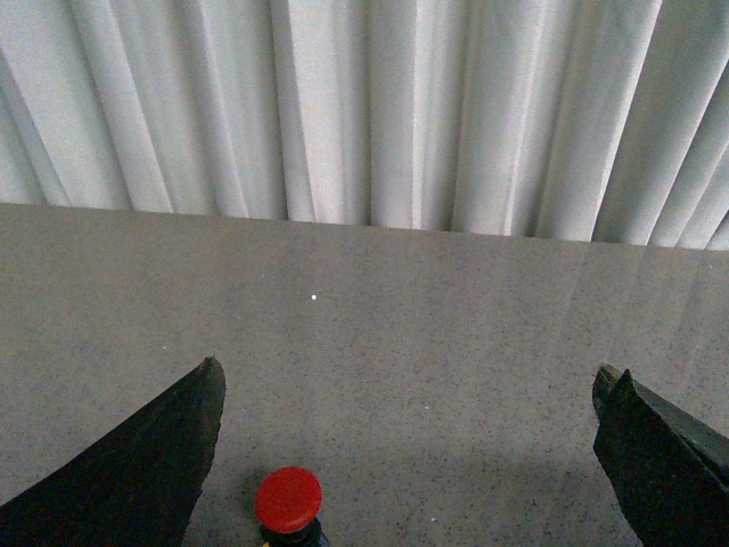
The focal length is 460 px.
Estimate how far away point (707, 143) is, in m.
0.584
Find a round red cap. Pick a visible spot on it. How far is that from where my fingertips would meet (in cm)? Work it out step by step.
Where the fingertips would meet: at (404, 376), depth ~ 10.2 cm
Round red cap: at (287, 504), depth ~ 25.4 cm
Ahead = object depth - fingertip depth = 25.4 - 10.2 = 15.2 cm
Right of the fingertips ~ -5.2 cm
Down from the fingertips ~ 10.4 cm
Straight-line distance = sqrt(ahead**2 + right**2 + down**2) = sqrt(15.2**2 + (-5.2)**2 + 10.4**2) = 19.1 cm
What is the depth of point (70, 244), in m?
0.691
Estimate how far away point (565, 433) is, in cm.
38.0
